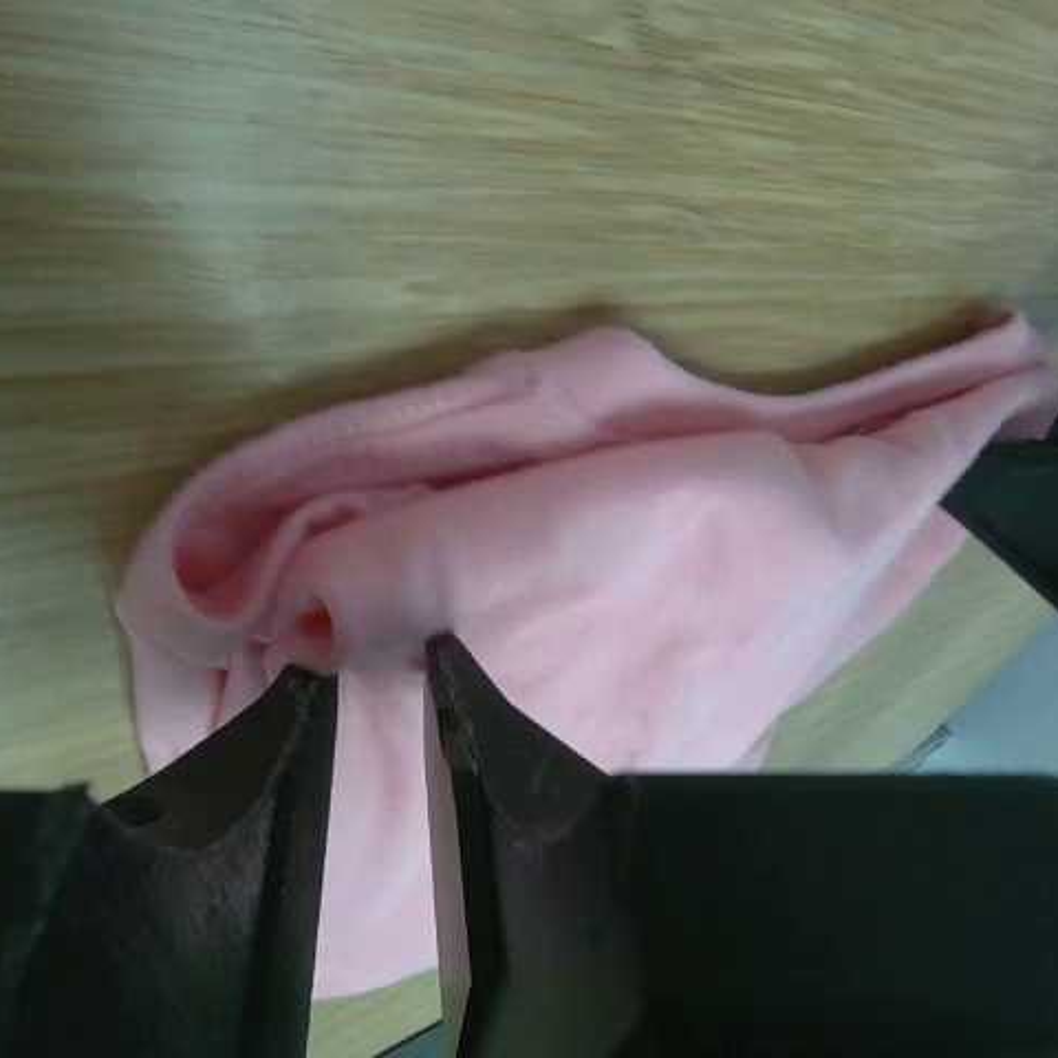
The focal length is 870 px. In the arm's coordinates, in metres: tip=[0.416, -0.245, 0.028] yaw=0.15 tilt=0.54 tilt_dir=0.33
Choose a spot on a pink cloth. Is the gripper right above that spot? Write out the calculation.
Pink cloth: pixel (657, 549)
Where the gripper would land: (383, 639)
Error right in the picture ~ 0.048 m
Error up in the picture ~ 0.009 m
Picture right, in the arm's axes = (cos(yaw), sin(yaw)) = (cos(0.15), sin(0.15)) = (0.989, 0.149)
Picture up, in the arm's axes = (-sin(yaw), cos(yaw)) = (-0.149, 0.989)
Move = error right * picture right + error up * picture up = 0.048 * (0.989, 0.149) + 0.009 * (-0.149, 0.989) = (0.046, 0.016) m
Target = tip + move = (0.416, -0.245) + (0.046, 0.016) = (0.462, -0.229) m
Distance to move = sqrt(0.046**2 + 0.016**2) = 0.049 m
Lined up (within 0.02 m)? 0.049 >= 0.02, so no
